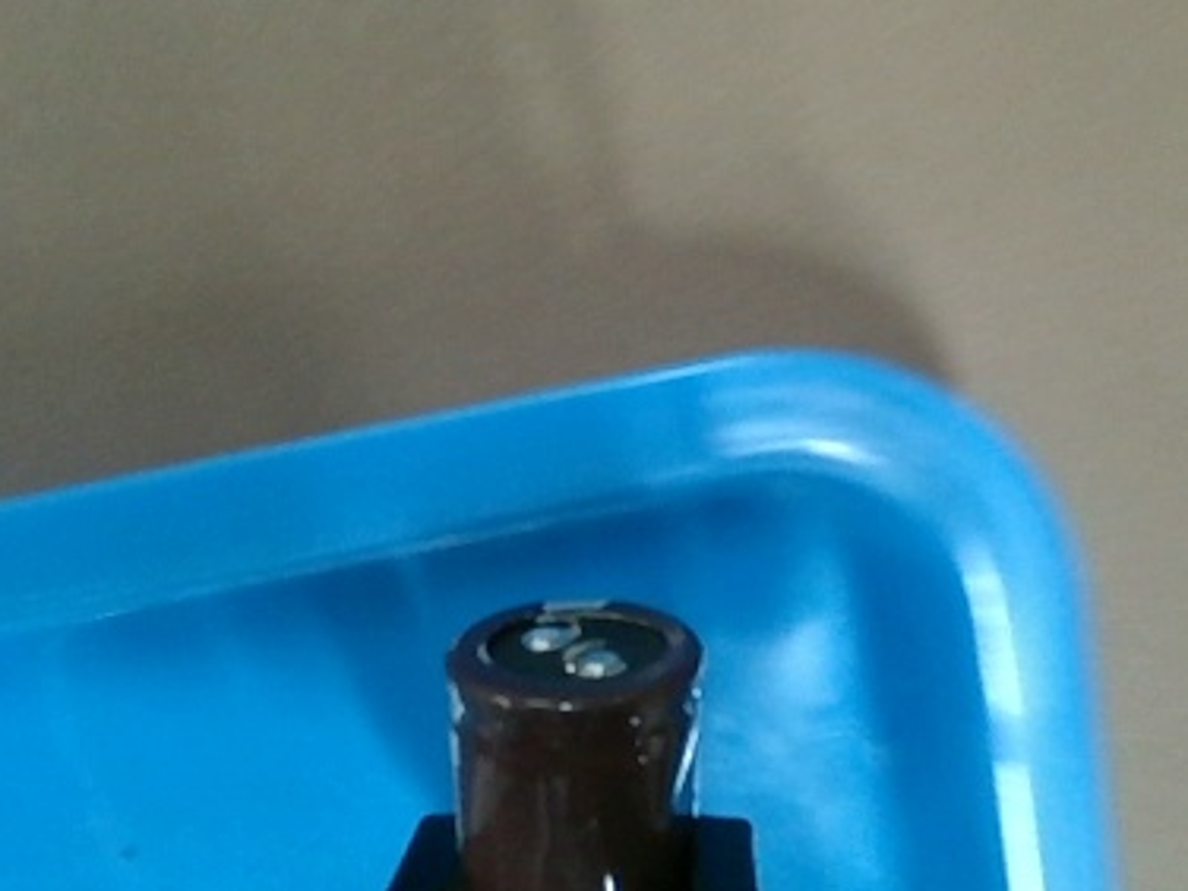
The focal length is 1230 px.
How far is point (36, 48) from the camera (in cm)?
15.3
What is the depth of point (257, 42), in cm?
15.4
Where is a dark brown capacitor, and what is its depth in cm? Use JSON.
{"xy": [573, 696], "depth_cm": 12.6}
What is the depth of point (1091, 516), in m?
0.174
